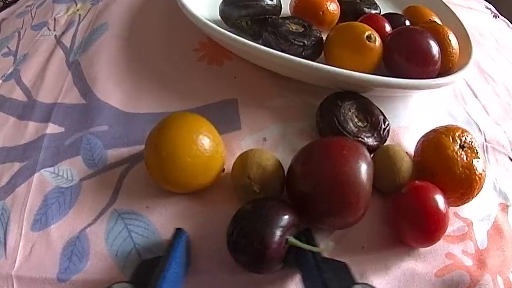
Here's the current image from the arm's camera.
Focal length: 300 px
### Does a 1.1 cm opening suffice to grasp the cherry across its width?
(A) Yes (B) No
B

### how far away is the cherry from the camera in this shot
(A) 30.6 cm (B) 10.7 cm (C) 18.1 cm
B

